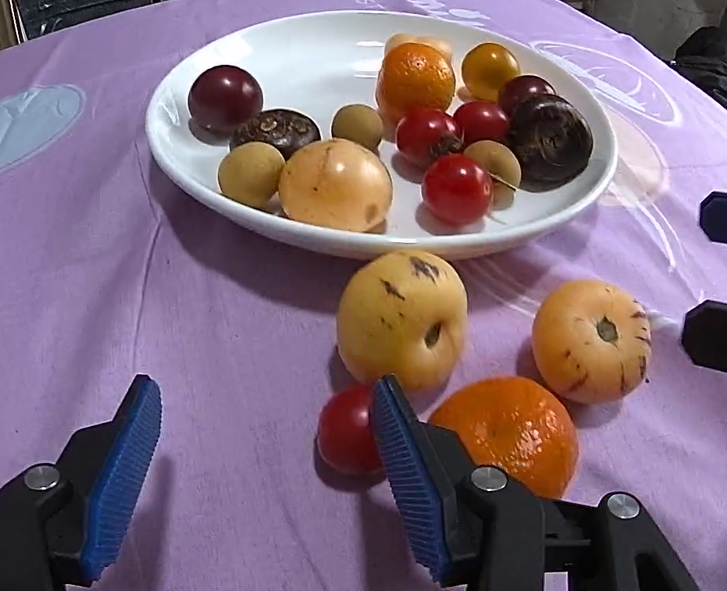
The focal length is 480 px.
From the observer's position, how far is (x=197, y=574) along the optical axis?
12.1 centimetres

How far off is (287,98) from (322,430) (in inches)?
8.84

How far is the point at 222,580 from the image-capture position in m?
0.12

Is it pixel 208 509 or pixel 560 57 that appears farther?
pixel 560 57

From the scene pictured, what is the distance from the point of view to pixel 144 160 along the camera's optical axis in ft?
0.83

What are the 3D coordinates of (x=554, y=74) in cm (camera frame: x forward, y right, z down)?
(27.8, 13.4, -14.1)

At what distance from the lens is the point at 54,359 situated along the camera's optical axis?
0.535 ft

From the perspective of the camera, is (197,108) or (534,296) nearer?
(534,296)

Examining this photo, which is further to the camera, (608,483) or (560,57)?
(560,57)

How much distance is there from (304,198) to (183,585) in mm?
142

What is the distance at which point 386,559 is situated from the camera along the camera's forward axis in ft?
0.43

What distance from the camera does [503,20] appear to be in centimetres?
45.3

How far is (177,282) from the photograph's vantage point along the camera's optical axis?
0.634 ft

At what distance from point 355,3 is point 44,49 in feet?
1.22

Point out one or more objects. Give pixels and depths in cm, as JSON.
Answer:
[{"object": "red tomato", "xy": [347, 429], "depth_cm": 13.5}, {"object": "orange", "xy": [513, 429], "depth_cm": 11.9}, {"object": "white plate", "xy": [314, 58], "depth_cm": 31.4}]

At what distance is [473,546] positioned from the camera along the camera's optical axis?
7.0cm

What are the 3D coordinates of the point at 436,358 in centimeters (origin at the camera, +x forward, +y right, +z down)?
(14.6, 2.3, 1.9)

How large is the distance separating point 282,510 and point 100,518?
0.08 m
